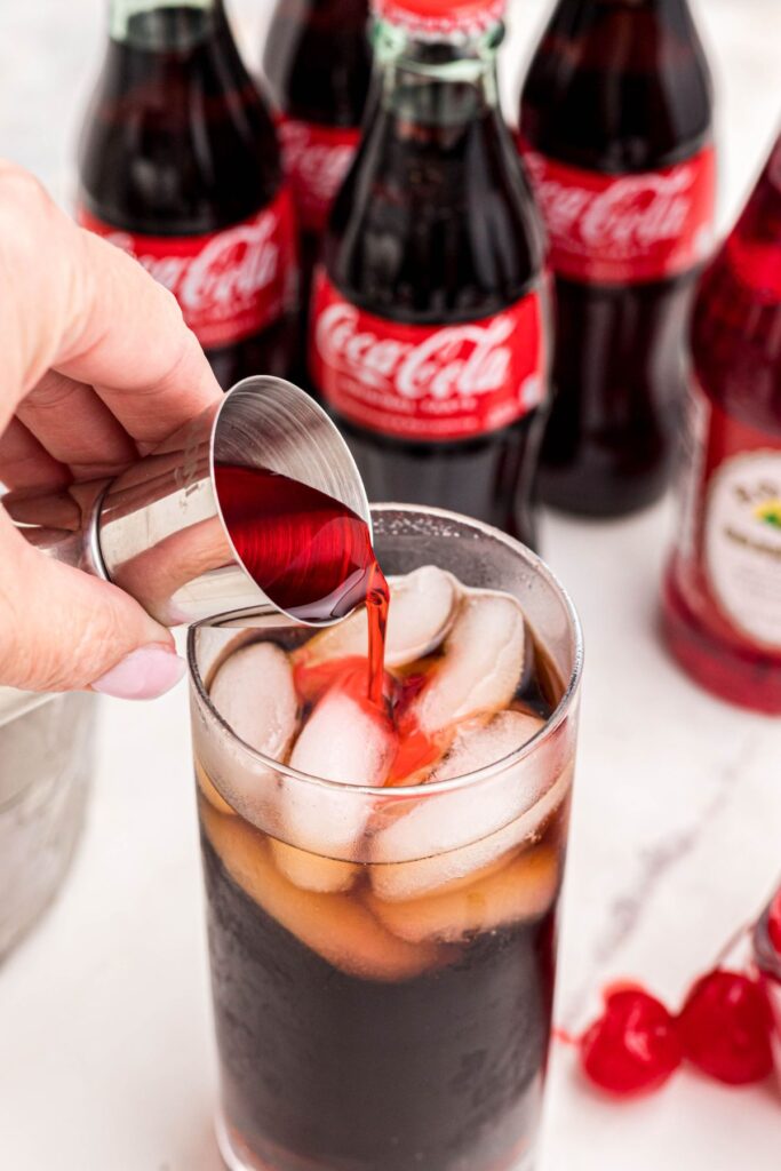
[request] The glass rim seen at (427, 787) from the maraschino cherry seen at (631, 1044), distance?
[A] 13.0 cm [B] 18.9 cm
[reply] [A] 13.0 cm
[request] I'm wondering how far the surface at (624, 65) is from the red coca-cola label seen at (427, 368).
[A] 10.2 cm [B] 3.1 cm [C] 6.9 cm [D] 4.6 cm
[reply] [A] 10.2 cm
[request] The red coca-cola label seen at (427, 368) is further than the glass rim seen at (427, 787) by how much?
[A] 11.2 cm [B] 47.2 cm [C] 29.2 cm [D] 18.1 cm
[reply] [D] 18.1 cm
